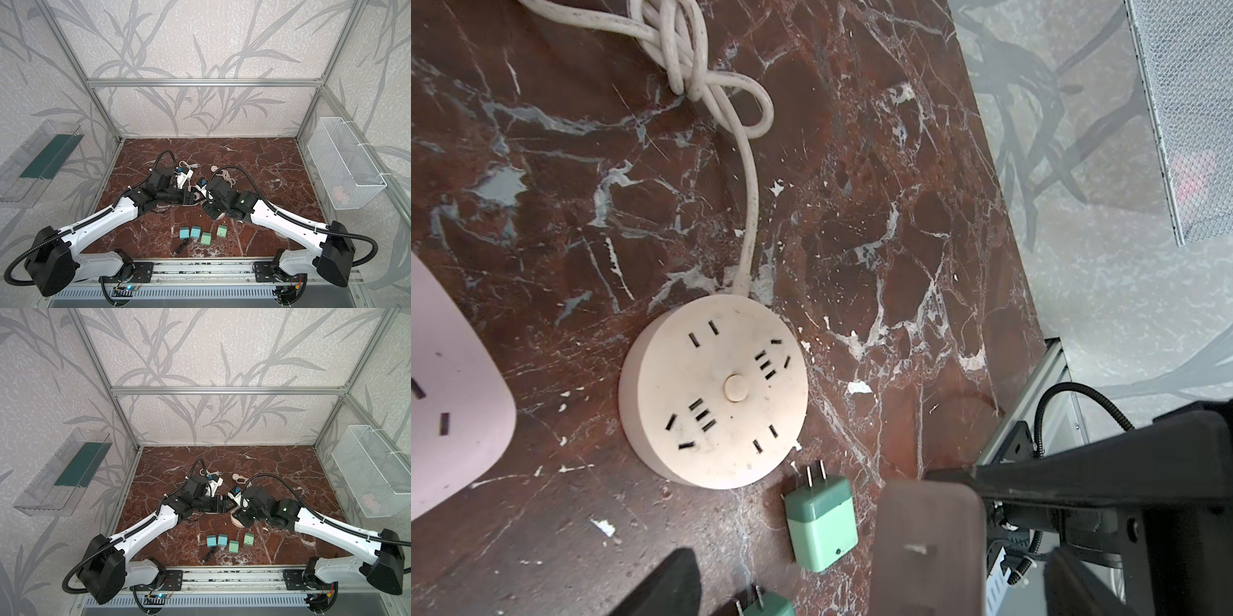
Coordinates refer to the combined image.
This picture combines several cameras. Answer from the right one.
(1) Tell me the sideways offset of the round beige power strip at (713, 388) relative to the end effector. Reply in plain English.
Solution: It's 85mm left.
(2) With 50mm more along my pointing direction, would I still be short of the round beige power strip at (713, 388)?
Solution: Yep
